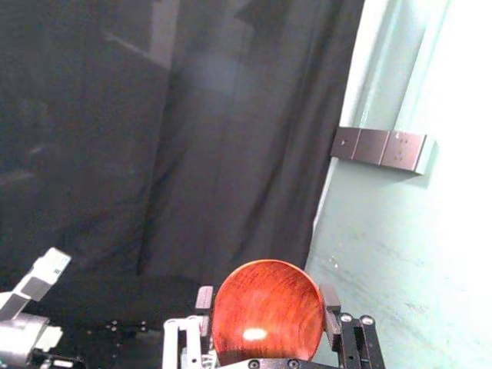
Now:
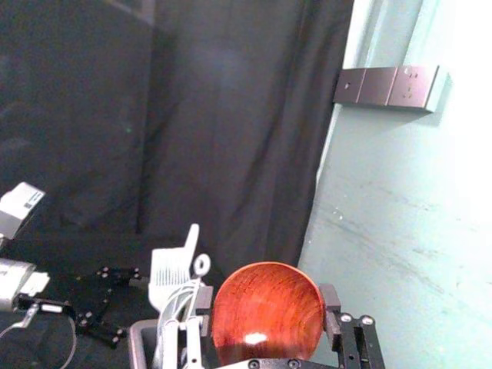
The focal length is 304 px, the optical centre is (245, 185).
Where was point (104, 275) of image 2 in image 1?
[114, 329]
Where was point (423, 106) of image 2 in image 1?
[413, 169]
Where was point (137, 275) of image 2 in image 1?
[144, 328]
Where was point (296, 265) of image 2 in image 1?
hidden
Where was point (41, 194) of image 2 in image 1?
[68, 259]
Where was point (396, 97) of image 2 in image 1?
[388, 158]
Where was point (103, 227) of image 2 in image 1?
[104, 267]
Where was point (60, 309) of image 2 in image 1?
[71, 364]
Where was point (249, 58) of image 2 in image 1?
[253, 113]
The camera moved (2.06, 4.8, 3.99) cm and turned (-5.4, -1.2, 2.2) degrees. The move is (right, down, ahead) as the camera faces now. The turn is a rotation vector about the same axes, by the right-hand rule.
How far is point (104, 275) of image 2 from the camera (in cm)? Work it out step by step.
Match in image 1: (114, 329)
Lens distortion: small
Without the rotation = (114, 329) rotated by (5.4, 1.2, -2.2) degrees = (131, 299)
Disparity in x = 131 − 104 = 27 px
Pixels from centre = 131 − 245 = -114 px
Depth = (focal length × move right − pixels from centre × move ahead) / disparity = (304 × 2.06 − (-114) × 3.99) / 27 = (626.24 − (-454.86)) / 27 = 1081.1 / 27 = 40.0 cm
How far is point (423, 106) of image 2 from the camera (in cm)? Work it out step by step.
Match in image 1: (413, 169)
Lens distortion: small
Without the rotation = (413, 169) rotated by (5.4, 1.2, -2.2) degrees = (422, 133)
Disparity in y = 133 − 106 = 27 px
Pixels from centre = 133 − 185 = -52 px
Depth = (focal length × move down − pixels from centre × move ahead) / disparity = (304 × 4.8 − (-52) × 3.99) / 27 = (1459.2 − (-207.48)) / 27 = 1666.68 / 27 = 61.7 cm
